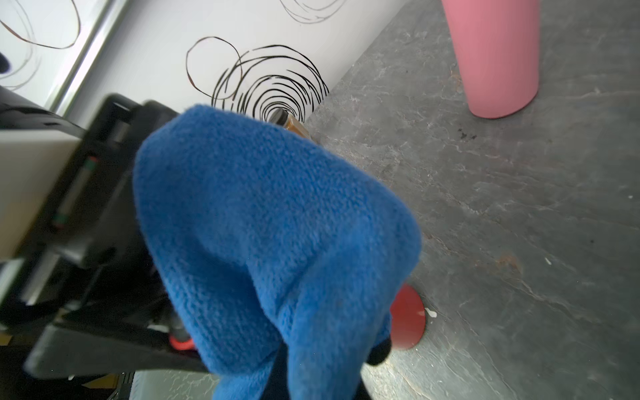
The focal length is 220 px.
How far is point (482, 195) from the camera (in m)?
0.241
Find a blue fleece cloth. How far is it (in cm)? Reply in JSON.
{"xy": [283, 242], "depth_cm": 6.2}
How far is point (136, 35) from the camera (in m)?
0.432
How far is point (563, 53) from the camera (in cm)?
24.7
